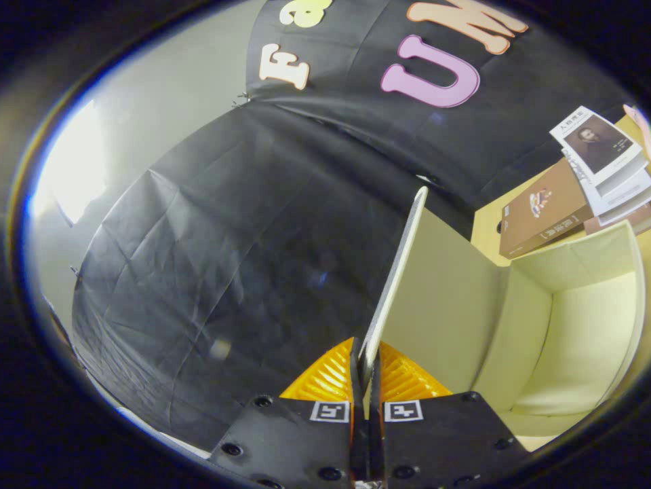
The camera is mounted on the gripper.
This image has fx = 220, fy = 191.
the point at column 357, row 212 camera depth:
738 millimetres
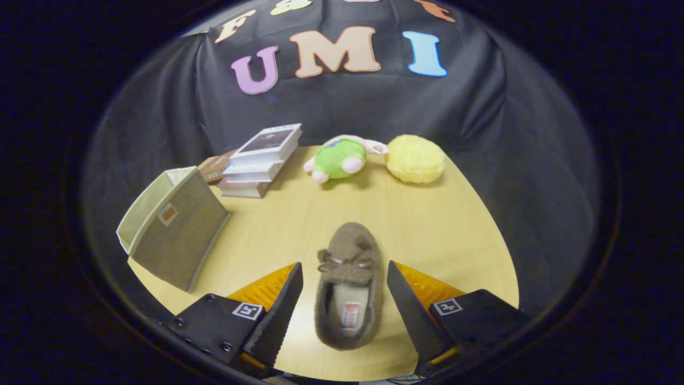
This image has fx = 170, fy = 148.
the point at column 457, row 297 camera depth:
68 millimetres
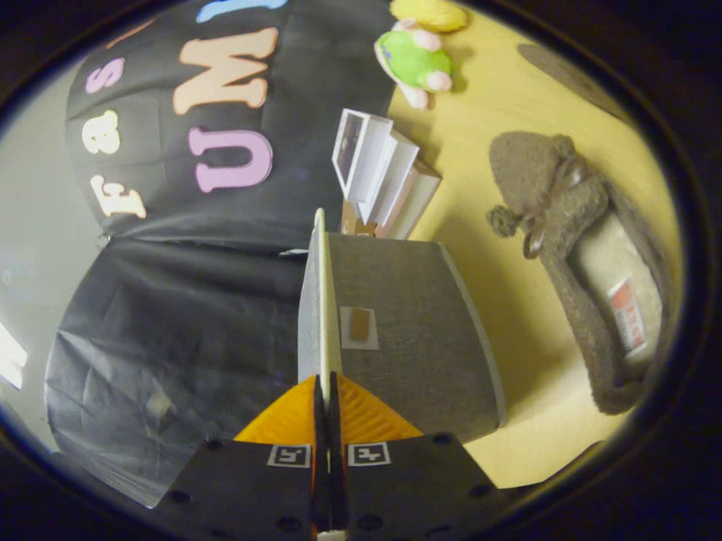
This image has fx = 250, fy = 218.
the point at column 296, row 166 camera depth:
775 millimetres
